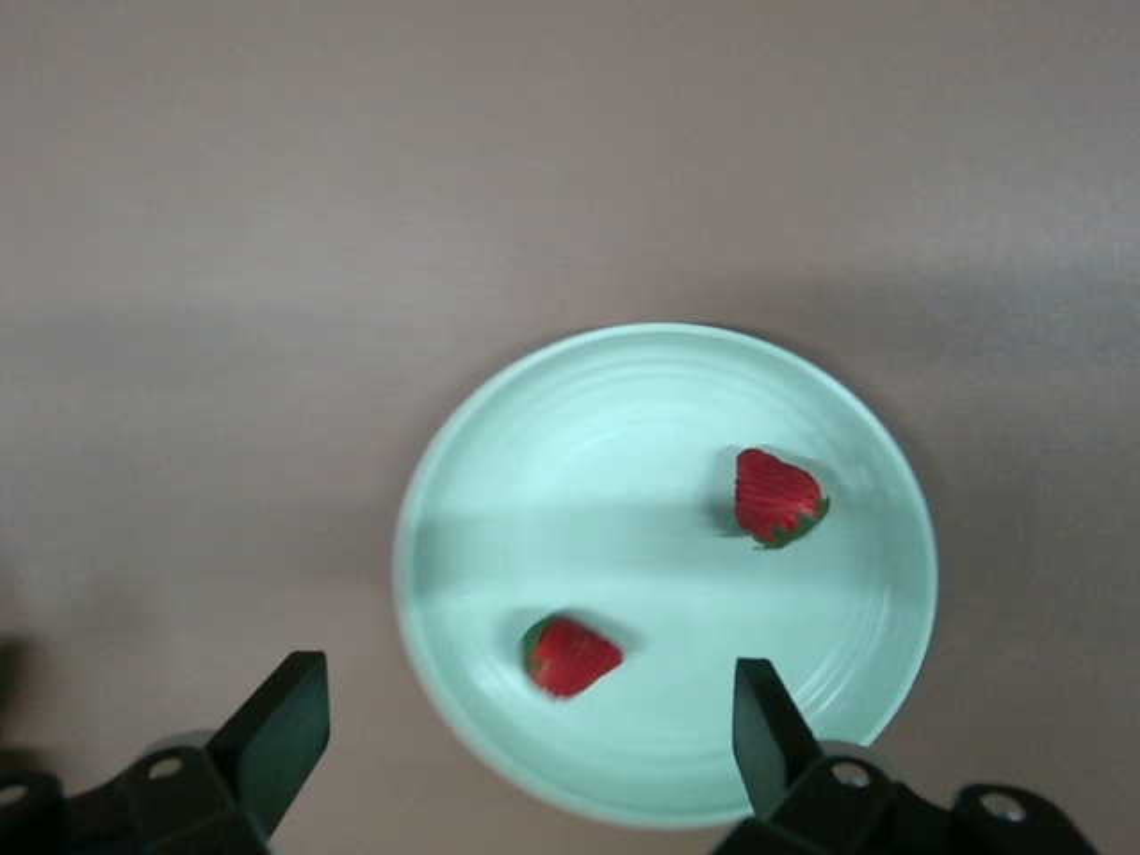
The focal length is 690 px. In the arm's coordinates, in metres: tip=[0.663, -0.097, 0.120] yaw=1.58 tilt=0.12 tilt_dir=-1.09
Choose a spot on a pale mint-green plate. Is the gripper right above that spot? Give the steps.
Pale mint-green plate: pixel (572, 490)
Where the gripper would land: (580, 549)
Error right in the image ~ -0.003 m
Error up in the image ~ 0.024 m
Image right, in the arm's axes = (cos(yaw), sin(yaw)) = (cos(1.58), sin(1.58)) = (-0.009, 1.000)
Image up, in the arm's axes = (-sin(yaw), cos(yaw)) = (-1.000, -0.009)
Move = error right * image right + error up * image up = -0.003 * (-0.009, 1.000) + 0.024 * (-1.000, -0.009) = (-0.024, -0.003) m
Target = tip + move = (0.663, -0.097) + (-0.024, -0.003) = (0.639, -0.100) m
Length of the move = sqrt((-0.024)**2 + (-0.003)**2) = 0.024 m
Lined up (within 0.02 m)? 0.024 >= 0.02, so no
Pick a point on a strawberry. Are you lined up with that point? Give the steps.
Strawberry: pixel (781, 503)
Where the gripper would land: (580, 549)
Error right in the image ~ 0.073 m
Error up in the image ~ 0.024 m
Image right, in the arm's axes = (cos(yaw), sin(yaw)) = (cos(1.58), sin(1.58)) = (-0.009, 1.000)
Image up, in the arm's axes = (-sin(yaw), cos(yaw)) = (-1.000, -0.009)
Move = error right * image right + error up * image up = 0.073 * (-0.009, 1.000) + 0.024 * (-1.000, -0.009) = (-0.025, 0.073) m
Target = tip + move = (0.663, -0.097) + (-0.025, 0.073) = (0.638, -0.024) m
Length of the move = sqrt((-0.025)**2 + 0.073**2) = 0.077 m
Lined up (within 0.02 m)? 0.077 >= 0.02, so no
